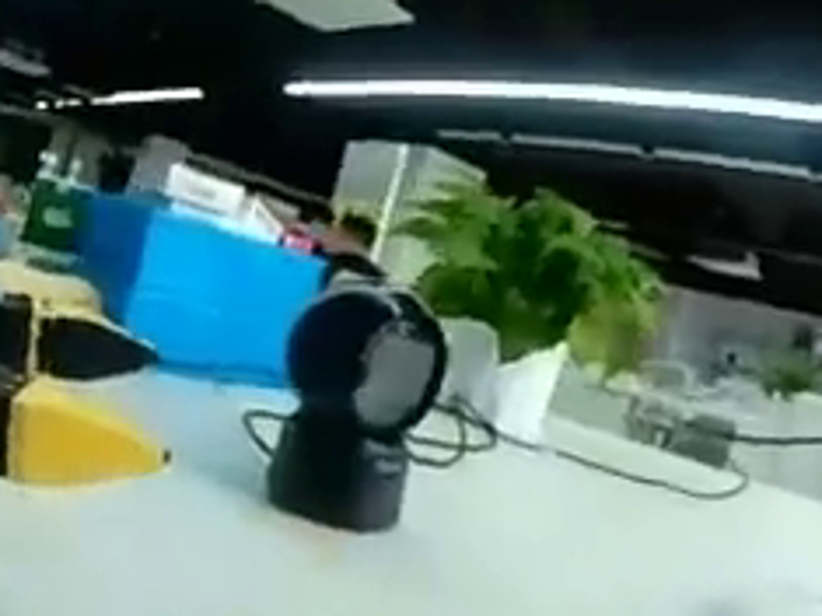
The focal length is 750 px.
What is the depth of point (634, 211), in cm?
550.8
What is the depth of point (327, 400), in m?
0.393
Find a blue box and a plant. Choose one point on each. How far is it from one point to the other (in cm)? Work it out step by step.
Blue box: pixel (211, 295), depth ≈ 66.1 cm
Plant: pixel (529, 267), depth ≈ 88.1 cm
Offset across the image ≈ 30.5 cm
Depth offset = 88.1 - 66.1 = 22.0 cm
Straight-line distance = sqrt(offset across the image^2 + depth offset^2) = sqrt(30.5^2 + 22.0^2) = 37.6 cm
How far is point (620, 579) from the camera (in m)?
0.433
